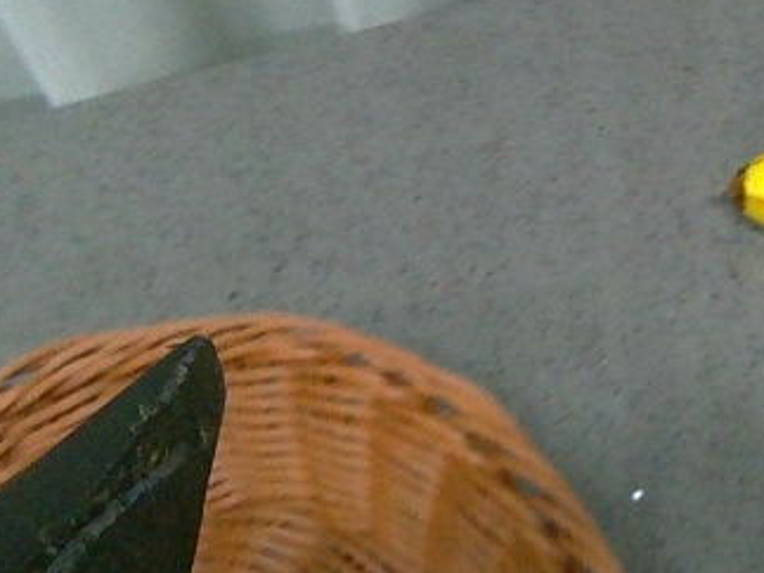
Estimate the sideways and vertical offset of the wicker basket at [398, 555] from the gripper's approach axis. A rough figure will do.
4 centimeters to the left and 17 centimeters down
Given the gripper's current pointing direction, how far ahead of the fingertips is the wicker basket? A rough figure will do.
10 centimeters
